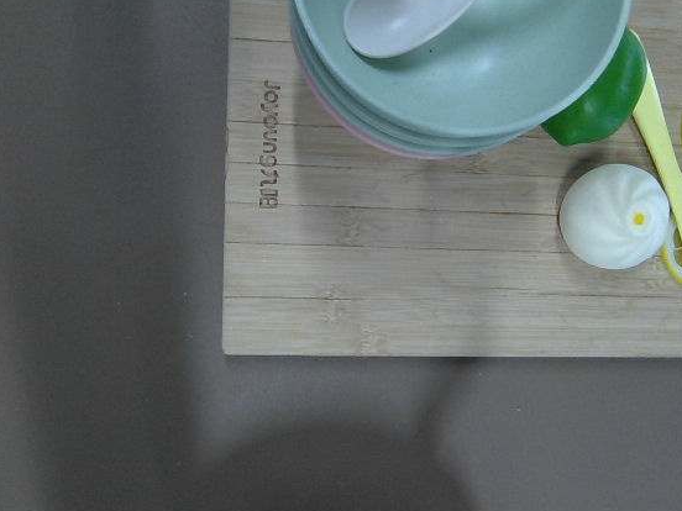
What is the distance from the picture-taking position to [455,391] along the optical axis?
351 millimetres

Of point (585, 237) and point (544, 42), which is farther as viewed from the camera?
point (585, 237)

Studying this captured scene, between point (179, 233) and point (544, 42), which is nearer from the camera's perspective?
point (544, 42)

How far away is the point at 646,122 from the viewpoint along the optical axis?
12.78 inches

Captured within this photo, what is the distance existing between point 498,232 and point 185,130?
0.19 meters

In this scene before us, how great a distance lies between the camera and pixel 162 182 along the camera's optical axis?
1.078 feet

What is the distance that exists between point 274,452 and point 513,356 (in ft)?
0.50

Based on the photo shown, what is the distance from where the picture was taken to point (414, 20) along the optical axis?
0.25 meters

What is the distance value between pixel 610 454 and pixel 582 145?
0.20 metres

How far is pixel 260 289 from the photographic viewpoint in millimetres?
325

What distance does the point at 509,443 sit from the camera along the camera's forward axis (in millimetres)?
356

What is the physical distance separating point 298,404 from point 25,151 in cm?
21.3

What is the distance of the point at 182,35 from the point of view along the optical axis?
323mm

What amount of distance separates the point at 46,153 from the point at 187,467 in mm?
198

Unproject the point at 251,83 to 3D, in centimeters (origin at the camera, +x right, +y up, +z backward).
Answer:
(-4.9, 9.5, -31.5)

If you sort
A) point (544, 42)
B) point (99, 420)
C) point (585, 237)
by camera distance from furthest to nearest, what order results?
point (99, 420)
point (585, 237)
point (544, 42)

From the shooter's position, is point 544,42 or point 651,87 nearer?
point 544,42

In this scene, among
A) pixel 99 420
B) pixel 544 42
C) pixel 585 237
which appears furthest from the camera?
pixel 99 420

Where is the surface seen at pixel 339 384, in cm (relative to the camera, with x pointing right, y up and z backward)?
(-0.1, -7.7, -34.5)

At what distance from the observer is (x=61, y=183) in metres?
0.33

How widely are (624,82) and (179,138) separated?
0.788 ft

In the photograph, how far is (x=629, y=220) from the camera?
0.30 m

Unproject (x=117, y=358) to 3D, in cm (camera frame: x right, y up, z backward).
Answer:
(-12.9, -6.0, -33.4)
